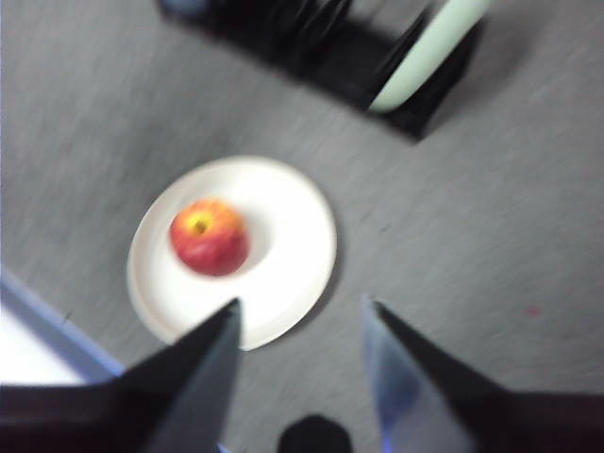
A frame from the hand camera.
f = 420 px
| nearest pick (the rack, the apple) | the apple |
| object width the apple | 7.5 cm |
